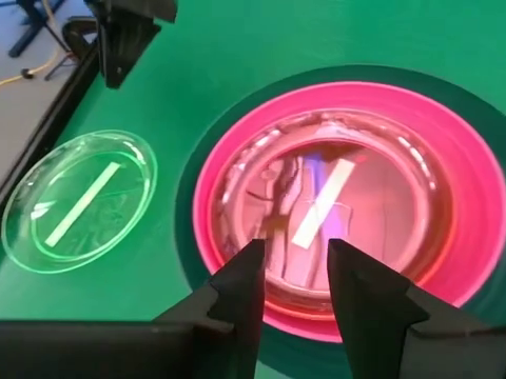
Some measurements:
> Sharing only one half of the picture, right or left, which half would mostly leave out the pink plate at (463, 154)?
left
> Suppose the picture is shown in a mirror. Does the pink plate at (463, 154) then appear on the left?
yes
